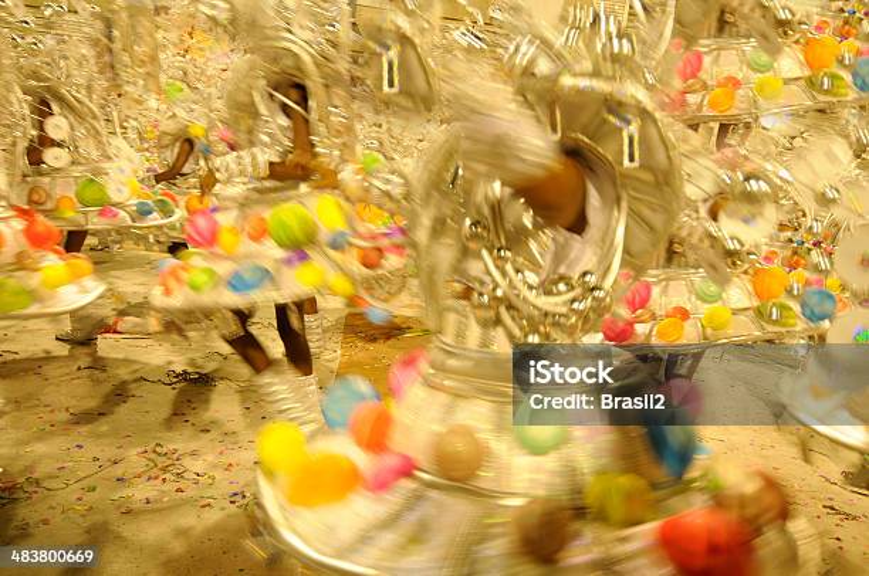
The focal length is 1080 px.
The yellow ball at column 281, row 449 measures 0.07 m across.
Out of the green ball at column 540, row 437 and the colorful ball ornament at column 323, row 480, the one that is bigger in person is the colorful ball ornament.
Lengthwise, the blue ball at column 347, row 399 comes in at around 0.08 m.
The distance of the pink ball at column 406, row 370 from the yellow ball at column 281, row 449 is about 0.24 m.
Going straight from the blue ball at column 347, row 399 to the colorful ball ornament at column 323, row 480 covers 0.17 m.
Along its longest axis, the pink ball at column 406, row 370 measures 0.08 m.
